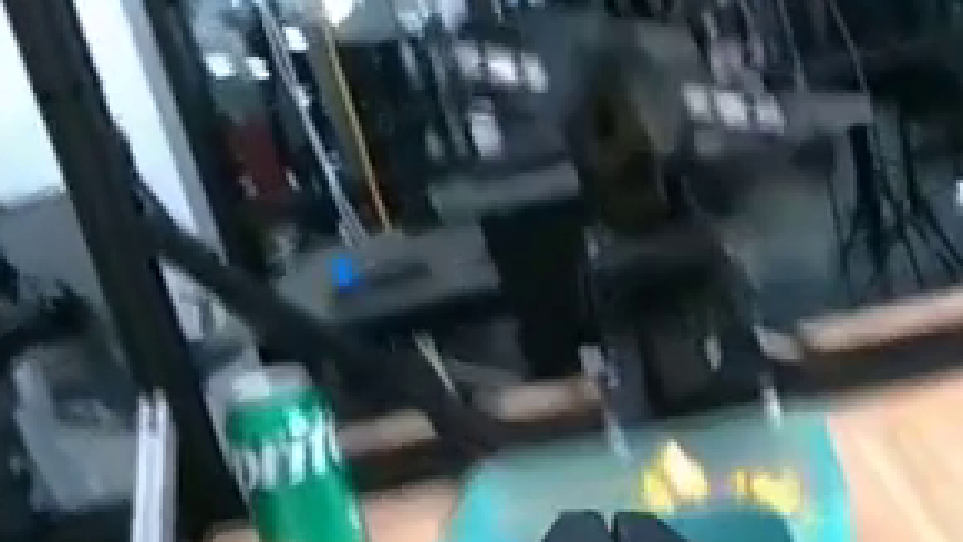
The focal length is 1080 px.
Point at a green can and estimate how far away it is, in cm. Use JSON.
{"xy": [280, 423], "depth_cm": 62.8}
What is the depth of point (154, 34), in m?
3.668
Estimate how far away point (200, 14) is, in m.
3.657
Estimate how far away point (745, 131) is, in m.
0.556
